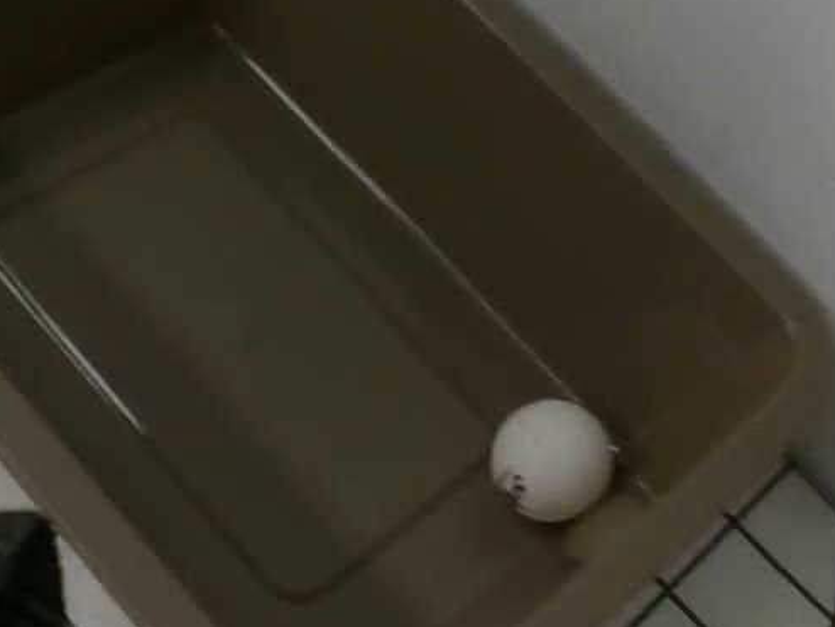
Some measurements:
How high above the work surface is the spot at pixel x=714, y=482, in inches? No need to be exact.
4
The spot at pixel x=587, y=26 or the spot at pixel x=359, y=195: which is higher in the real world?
spot at pixel x=587, y=26
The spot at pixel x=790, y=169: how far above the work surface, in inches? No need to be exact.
4
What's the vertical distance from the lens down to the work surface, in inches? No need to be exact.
18
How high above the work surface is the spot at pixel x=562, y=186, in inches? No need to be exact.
3
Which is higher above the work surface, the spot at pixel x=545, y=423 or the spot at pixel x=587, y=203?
spot at pixel x=587, y=203
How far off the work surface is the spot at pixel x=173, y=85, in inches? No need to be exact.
0
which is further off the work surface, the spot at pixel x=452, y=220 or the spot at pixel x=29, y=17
spot at pixel x=29, y=17
